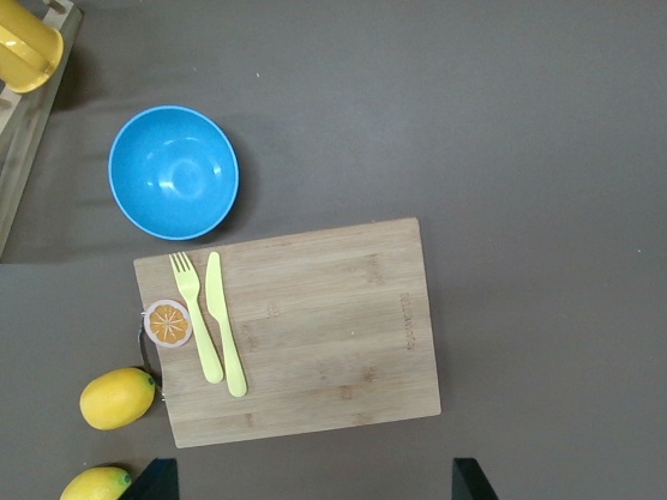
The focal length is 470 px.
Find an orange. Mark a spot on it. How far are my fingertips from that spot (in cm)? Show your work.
Where the fingertips would meet: pixel (316, 468), depth ~ 16.4 cm
Orange: pixel (167, 318), depth ~ 54.2 cm
Forward = object depth - fingertip depth = 54.2 - 16.4 = 37.8 cm
Right of the fingertips ~ -19.8 cm
Down from the fingertips ~ -3.3 cm
Straight-line distance = sqrt(forward**2 + right**2 + down**2) = sqrt(37.8**2 + (-19.8)**2 + (-3.3)**2) = 42.8 cm
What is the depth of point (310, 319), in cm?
54.5
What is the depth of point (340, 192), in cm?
53.3
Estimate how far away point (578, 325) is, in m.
0.555
